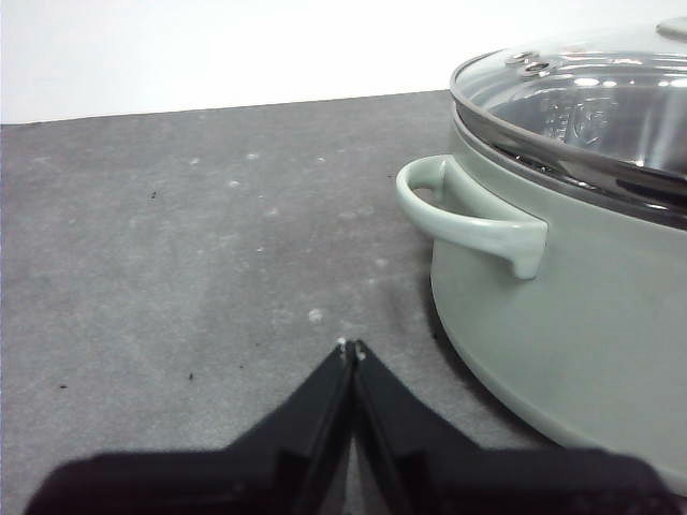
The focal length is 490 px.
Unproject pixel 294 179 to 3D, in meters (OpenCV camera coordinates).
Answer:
(-0.059, -0.081, 0.501)

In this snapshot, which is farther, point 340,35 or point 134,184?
point 340,35

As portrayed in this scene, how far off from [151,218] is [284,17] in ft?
1.249

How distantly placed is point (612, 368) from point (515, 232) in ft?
0.199

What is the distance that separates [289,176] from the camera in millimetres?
507

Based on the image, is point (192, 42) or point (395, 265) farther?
point (192, 42)

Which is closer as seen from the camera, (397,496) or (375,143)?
(397,496)

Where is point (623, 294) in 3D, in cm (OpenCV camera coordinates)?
(9.1, 1.2, 16.4)

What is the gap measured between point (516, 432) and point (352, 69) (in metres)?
0.601

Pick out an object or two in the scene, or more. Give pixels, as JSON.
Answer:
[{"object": "steamer handle", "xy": [467, 209]}]

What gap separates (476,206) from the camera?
7.97 inches

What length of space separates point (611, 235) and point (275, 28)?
62.9 centimetres

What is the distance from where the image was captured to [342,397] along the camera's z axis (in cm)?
10.6

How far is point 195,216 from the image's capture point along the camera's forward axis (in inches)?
17.49

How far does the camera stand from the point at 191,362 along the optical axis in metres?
0.294

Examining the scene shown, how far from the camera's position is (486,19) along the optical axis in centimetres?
70.9

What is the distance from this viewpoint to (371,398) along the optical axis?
0.097 meters

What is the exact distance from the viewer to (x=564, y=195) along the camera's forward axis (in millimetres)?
168
